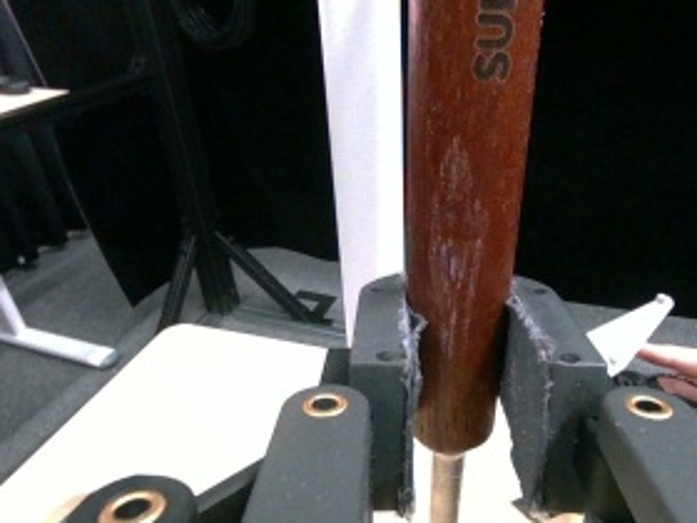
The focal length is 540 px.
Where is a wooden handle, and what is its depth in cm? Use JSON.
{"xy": [474, 23], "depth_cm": 7.2}
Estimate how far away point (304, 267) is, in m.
1.947
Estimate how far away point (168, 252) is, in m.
1.570
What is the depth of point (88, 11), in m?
1.216
